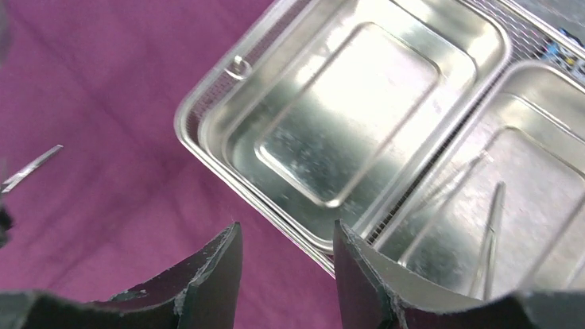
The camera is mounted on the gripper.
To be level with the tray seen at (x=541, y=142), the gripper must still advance 14.7 centimetres.
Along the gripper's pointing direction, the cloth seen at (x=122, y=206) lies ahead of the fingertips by 10.8 centimetres.
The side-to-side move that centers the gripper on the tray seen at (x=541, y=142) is 22.8 centimetres to the right.
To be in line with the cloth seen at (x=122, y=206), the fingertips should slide 15.4 centimetres to the left.
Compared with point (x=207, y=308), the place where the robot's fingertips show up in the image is higher.
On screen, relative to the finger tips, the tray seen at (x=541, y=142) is higher.
